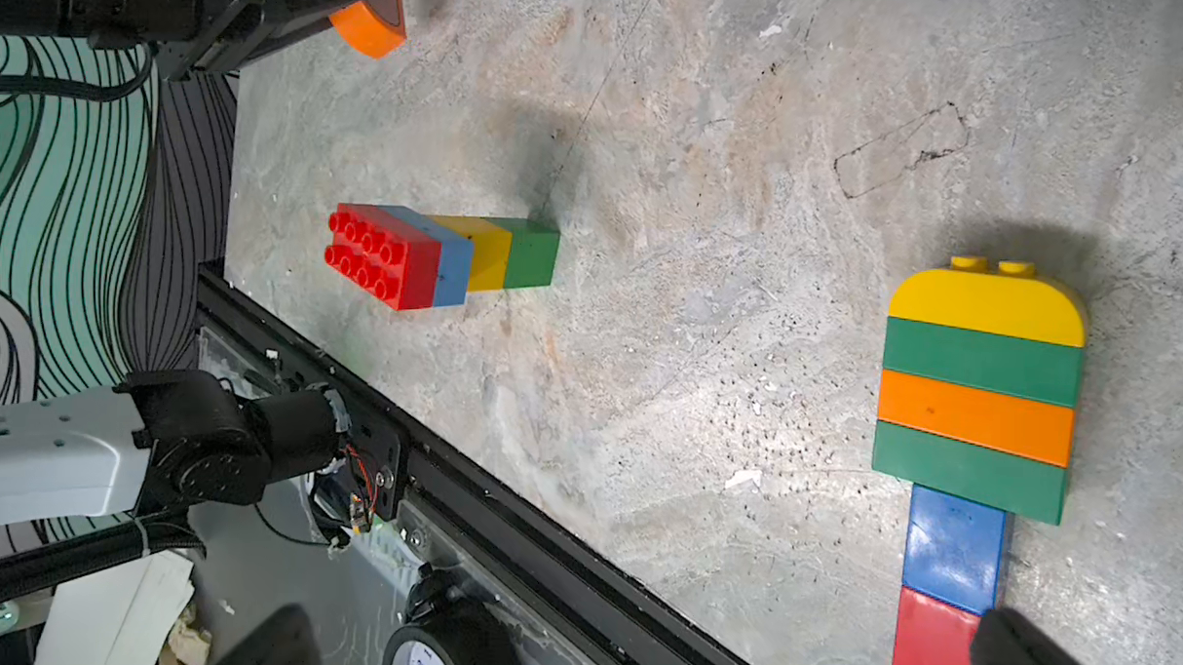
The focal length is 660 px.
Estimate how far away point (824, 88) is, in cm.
29.9
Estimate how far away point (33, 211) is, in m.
0.615
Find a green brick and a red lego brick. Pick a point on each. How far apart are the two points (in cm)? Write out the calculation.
Green brick: pixel (984, 361), depth ≈ 23.5 cm
Red lego brick: pixel (387, 254), depth ≈ 30.5 cm
Difference across the image ≈ 24.2 cm
Depth difference = 30.5 - 23.5 = 7.0 cm
Total distance = √(difference across the image² + depth difference²) = √(24.2² + 7.0²) = 25.2 cm
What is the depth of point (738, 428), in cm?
33.0
